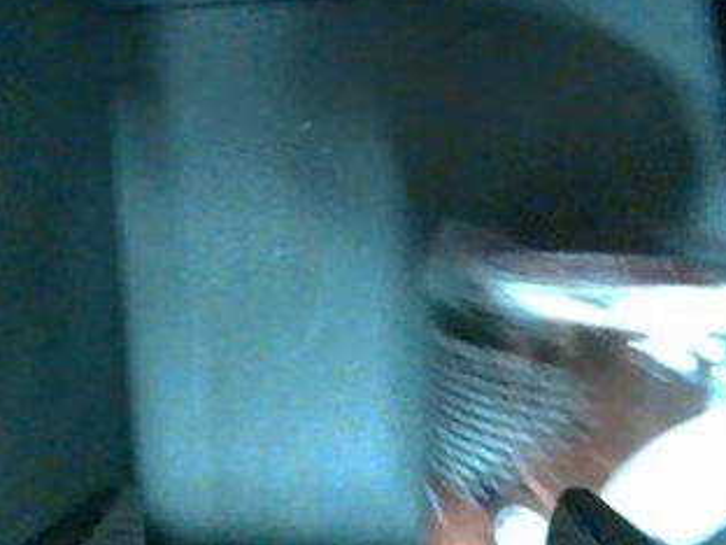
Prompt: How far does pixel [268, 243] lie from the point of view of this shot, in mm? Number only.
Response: 182

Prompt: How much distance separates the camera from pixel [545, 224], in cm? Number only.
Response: 17.9

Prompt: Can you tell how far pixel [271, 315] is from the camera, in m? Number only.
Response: 0.184

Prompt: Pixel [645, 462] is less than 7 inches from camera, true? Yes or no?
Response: yes

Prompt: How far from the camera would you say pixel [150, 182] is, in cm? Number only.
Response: 18.1

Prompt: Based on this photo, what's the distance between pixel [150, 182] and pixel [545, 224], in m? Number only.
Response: 0.095

